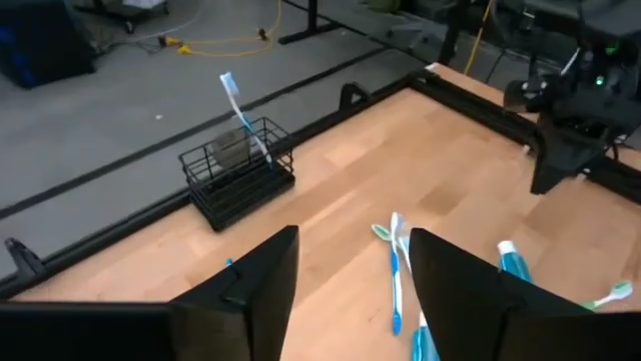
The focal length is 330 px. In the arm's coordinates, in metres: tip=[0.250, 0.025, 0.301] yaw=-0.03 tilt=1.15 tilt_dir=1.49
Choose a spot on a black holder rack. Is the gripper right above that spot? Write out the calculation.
Black holder rack: pixel (236, 181)
Spot straight below the gripper: below the image
Offset right in the image: about -0.120 m
Offset up in the image: about 0.313 m
Image right, in the arm's axes = (cos(yaw), sin(yaw)) = (cos(-0.03), sin(-0.03)) = (1.000, -0.030)
Image up, in the arm's axes = (-sin(yaw), cos(yaw)) = (0.030, 1.000)
Move = offset right * image right + offset up * image up = -0.120 * (1.000, -0.030) + 0.313 * (0.030, 1.000) = (-0.111, 0.317) m
Target = tip + move = (0.250, 0.025) + (-0.111, 0.317) = (0.139, 0.342) m
Distance to move = sqrt((-0.111)^2 + 0.317^2) = 0.336 m
Lined up (within 0.02 m)? 0.336 >= 0.02, so no
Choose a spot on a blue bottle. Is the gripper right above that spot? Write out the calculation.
Blue bottle: pixel (513, 262)
Spot straight below the gripper: below the image
Offset right in the image: about 0.292 m
Offset up in the image: about 0.186 m
Image right, in the arm's axes = (cos(yaw), sin(yaw)) = (cos(-0.03), sin(-0.03)) = (1.000, -0.030)
Image up, in the arm's axes = (-sin(yaw), cos(yaw)) = (0.030, 1.000)
Move = offset right * image right + offset up * image up = 0.292 * (1.000, -0.030) + 0.186 * (0.030, 1.000) = (0.298, 0.177) m
Target = tip + move = (0.250, 0.025) + (0.298, 0.177) = (0.548, 0.202) m
Distance to move = sqrt(0.298^2 + 0.177^2) = 0.347 m
Lined up (within 0.02 m)? 0.347 >= 0.02, so no
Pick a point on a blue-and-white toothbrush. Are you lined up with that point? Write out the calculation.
Blue-and-white toothbrush: pixel (230, 85)
Spot straight below the gripper: below the image
Offset right in the image: about -0.125 m
Offset up in the image: about 0.350 m
Image right, in the arm's axes = (cos(yaw), sin(yaw)) = (cos(-0.03), sin(-0.03)) = (1.000, -0.030)
Image up, in the arm's axes = (-sin(yaw), cos(yaw)) = (0.030, 1.000)
Move = offset right * image right + offset up * image up = -0.125 * (1.000, -0.030) + 0.350 * (0.030, 1.000) = (-0.115, 0.354) m
Target = tip + move = (0.250, 0.025) + (-0.115, 0.354) = (0.135, 0.379) m
Distance to move = sqrt((-0.115)^2 + 0.354^2) = 0.372 m
Lined up (within 0.02 m)? 0.372 >= 0.02, so no
